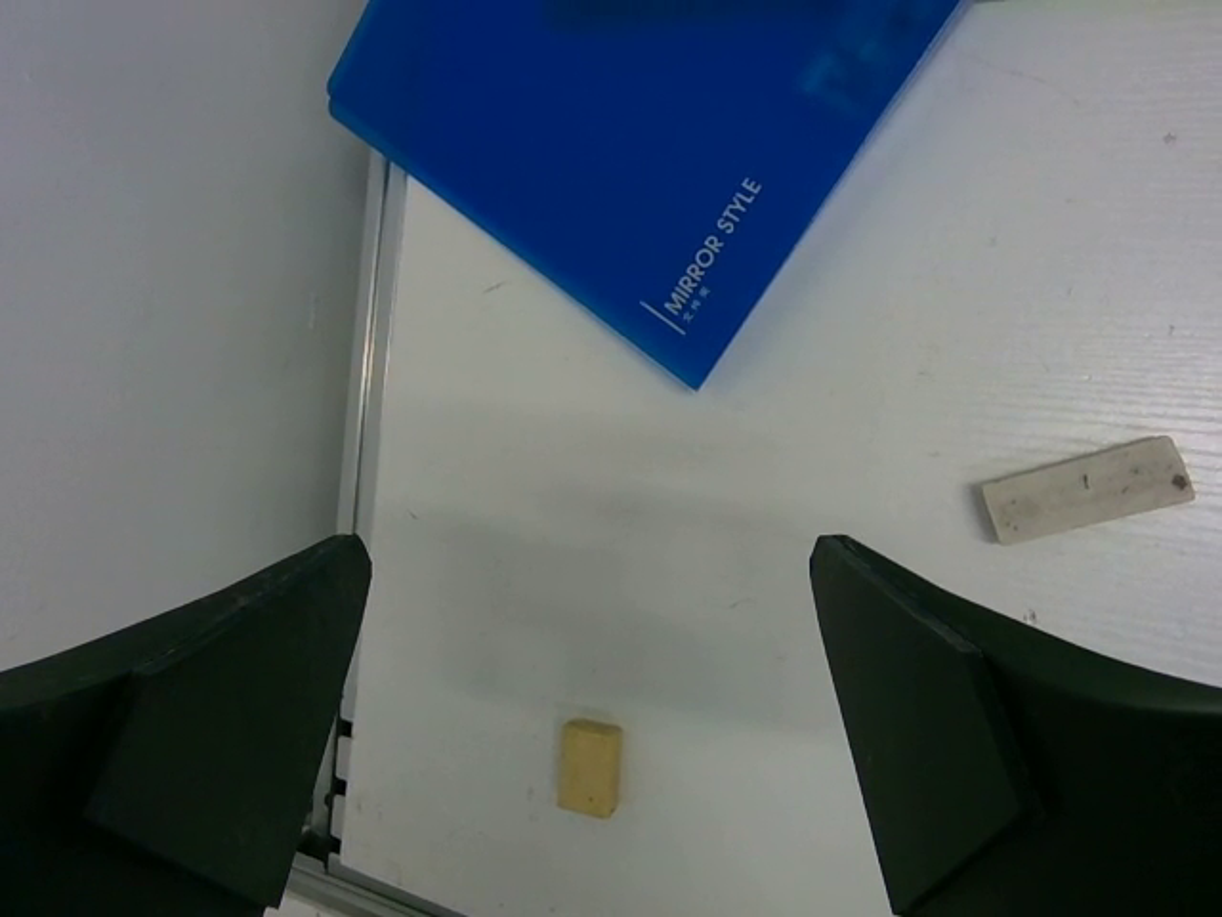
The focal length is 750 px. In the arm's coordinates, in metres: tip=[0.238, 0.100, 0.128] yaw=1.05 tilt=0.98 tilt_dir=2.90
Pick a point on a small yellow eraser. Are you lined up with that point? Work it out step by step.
Small yellow eraser: pixel (592, 767)
Where the gripper would land if lowered vertically: (737, 526)
Gap right in the image ≈ -0.055 m
Gap up in the image ≈ -0.091 m
Image right, in the arm's axes = (cos(yaw), sin(yaw)) = (cos(1.05), sin(1.05)) = (0.498, 0.867)
Image up, in the arm's axes = (-sin(yaw), cos(yaw)) = (-0.867, 0.498)
Move = gap right × image right + gap up × image up = -0.055 × (0.498, 0.867) + (-0.091) × (-0.867, 0.498) = (0.052, -0.093) m
New position = tip + move = (0.238, 0.100) + (0.052, -0.093) = (0.290, 0.007) m
Distance to move = √(0.052² + (-0.093)²) = 0.107 m
Lined up (within 0.02 m)? 0.107 ≥ 0.02, so no
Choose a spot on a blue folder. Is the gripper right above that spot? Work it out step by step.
Blue folder: pixel (650, 134)
Where the gripper would land if lowered vertically: (737, 526)
Gap right in the image ≈ -0.027 m
Gap up in the image ≈ 0.144 m
Image right, in the arm's axes = (cos(yaw), sin(yaw)) = (cos(1.05), sin(1.05)) = (0.498, 0.867)
Image up, in the arm's axes = (-sin(yaw), cos(yaw)) = (-0.867, 0.498)
Move = gap right × image right + gap up × image up = -0.027 × (0.498, 0.867) + 0.144 × (-0.867, 0.498) = (-0.138, 0.048) m
New position = tip + move = (0.238, 0.100) + (-0.138, 0.048) = (0.100, 0.148) m
Distance to move = √((-0.138)² + 0.048²) = 0.146 m
Lined up (within 0.02 m)? 0.146 ≥ 0.02, so no
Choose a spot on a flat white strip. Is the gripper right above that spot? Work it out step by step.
Flat white strip: pixel (1089, 490)
Where the gripper would land if lowered vertically: (737, 526)
Gap right in the image ≈ 0.110 m
Gap up in the image ≈ 0.012 m
Image right, in the arm's axes = (cos(yaw), sin(yaw)) = (cos(1.05), sin(1.05)) = (0.498, 0.867)
Image up, in the arm's axes = (-sin(yaw), cos(yaw)) = (-0.867, 0.498)
Move = gap right × image right + gap up × image up = 0.110 × (0.498, 0.867) + 0.012 × (-0.867, 0.498) = (0.044, 0.101) m
New position = tip + move = (0.238, 0.100) + (0.044, 0.101) = (0.282, 0.201) m
Distance to move = √(0.044² + 0.101²) = 0.110 m
Lined up (within 0.02 m)? 0.110 ≥ 0.02, so no
